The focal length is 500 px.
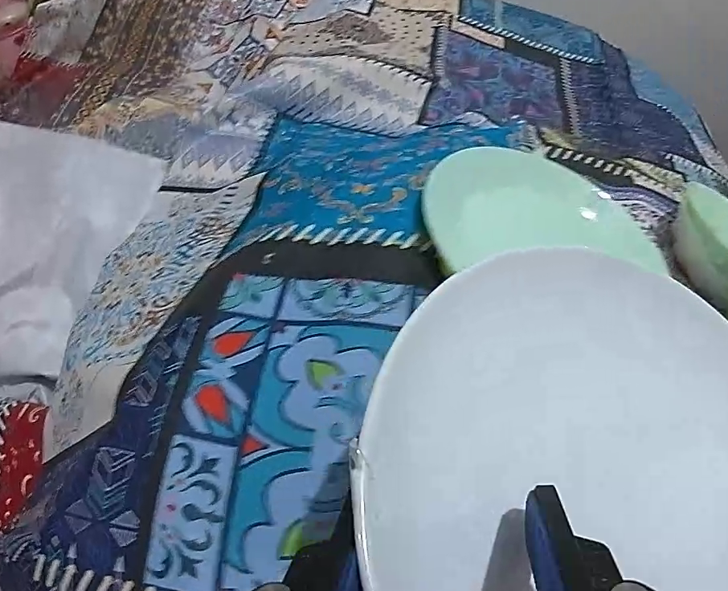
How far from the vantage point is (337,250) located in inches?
10.56

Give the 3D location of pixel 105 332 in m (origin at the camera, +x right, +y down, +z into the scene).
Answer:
(-0.157, 0.015, 0.269)

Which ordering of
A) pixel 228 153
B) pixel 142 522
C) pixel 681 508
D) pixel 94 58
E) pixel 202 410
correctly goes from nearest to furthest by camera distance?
1. pixel 681 508
2. pixel 142 522
3. pixel 202 410
4. pixel 228 153
5. pixel 94 58

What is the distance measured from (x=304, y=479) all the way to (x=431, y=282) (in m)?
0.122

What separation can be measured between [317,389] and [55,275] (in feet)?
1.057

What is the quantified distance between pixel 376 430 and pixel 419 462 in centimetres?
1.3

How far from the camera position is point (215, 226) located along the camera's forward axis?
1.132ft

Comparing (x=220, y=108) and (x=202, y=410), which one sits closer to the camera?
(x=202, y=410)

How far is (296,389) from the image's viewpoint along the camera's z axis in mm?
207

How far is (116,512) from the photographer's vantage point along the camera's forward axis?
162mm

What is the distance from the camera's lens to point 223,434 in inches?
7.48

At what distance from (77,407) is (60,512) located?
0.245 feet

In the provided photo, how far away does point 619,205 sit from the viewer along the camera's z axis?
1.148 feet

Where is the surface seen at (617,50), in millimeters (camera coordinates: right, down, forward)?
(414, -456, 714)

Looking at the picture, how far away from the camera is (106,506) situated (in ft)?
0.537

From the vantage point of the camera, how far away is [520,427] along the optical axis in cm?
12.4

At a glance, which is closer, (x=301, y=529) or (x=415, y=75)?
(x=301, y=529)
